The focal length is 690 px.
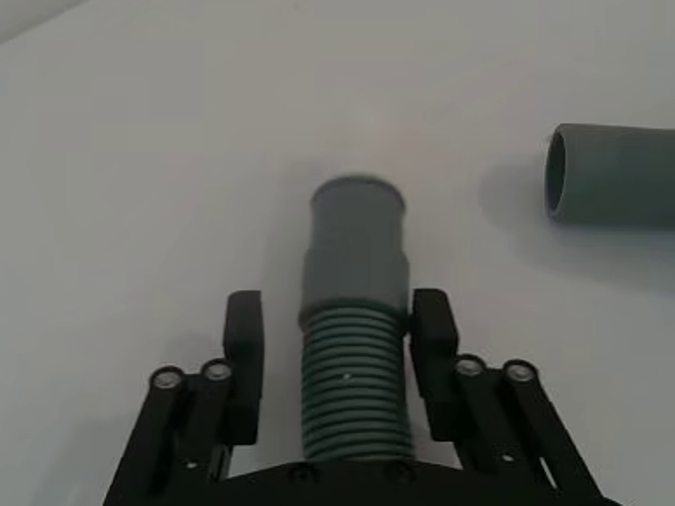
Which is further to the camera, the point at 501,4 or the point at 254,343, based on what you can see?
the point at 501,4

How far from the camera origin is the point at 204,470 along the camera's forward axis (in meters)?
0.121

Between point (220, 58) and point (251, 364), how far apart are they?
0.471 feet

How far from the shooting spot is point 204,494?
0.107 m

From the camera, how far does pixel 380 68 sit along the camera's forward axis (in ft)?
0.762

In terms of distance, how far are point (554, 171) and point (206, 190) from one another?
106 mm

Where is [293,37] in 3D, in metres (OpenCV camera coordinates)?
(-0.016, -0.080, 0.251)

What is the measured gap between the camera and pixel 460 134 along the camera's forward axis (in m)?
0.212

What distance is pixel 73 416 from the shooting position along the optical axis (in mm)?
180

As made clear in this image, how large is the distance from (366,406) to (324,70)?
0.444ft

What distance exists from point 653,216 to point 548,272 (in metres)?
0.034

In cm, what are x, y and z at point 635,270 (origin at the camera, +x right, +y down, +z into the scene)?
(8.0, 0.5, 18.7)

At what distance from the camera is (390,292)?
0.155 m

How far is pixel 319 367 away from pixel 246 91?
126 mm

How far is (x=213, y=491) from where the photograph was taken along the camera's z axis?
10.8 centimetres

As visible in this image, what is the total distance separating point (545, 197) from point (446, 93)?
5.0 centimetres

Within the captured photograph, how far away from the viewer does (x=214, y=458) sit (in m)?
0.128

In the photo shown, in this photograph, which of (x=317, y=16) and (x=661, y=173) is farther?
(x=317, y=16)

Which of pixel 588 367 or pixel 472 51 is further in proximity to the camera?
pixel 472 51

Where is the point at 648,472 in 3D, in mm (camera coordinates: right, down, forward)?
(68, 48, 152)

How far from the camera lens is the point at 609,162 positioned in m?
0.179
